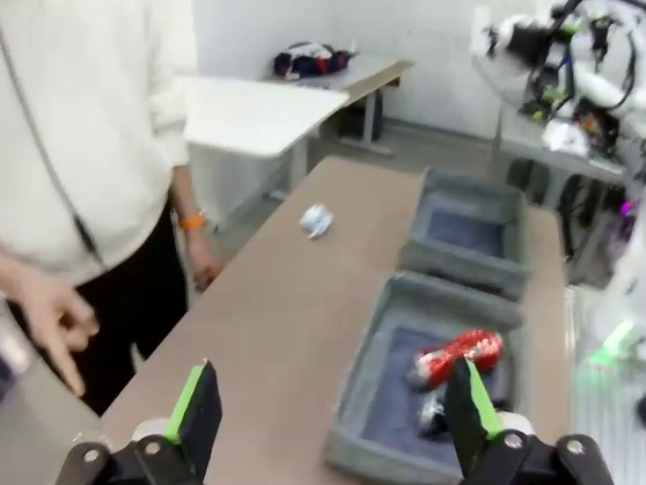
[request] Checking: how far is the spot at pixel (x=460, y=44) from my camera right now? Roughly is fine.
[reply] about 295 centimeters
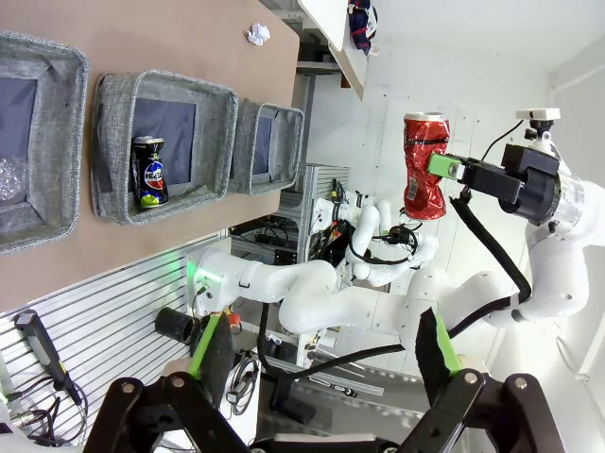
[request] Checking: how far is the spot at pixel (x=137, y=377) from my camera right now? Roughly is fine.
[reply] about 79 centimeters
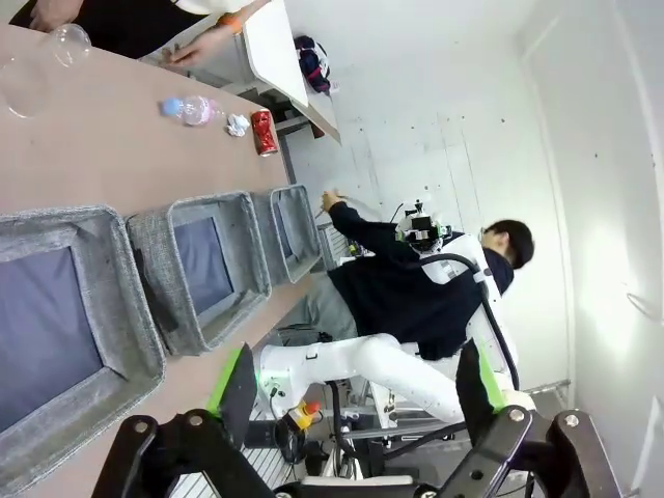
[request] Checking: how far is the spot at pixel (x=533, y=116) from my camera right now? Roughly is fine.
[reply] about 309 centimeters
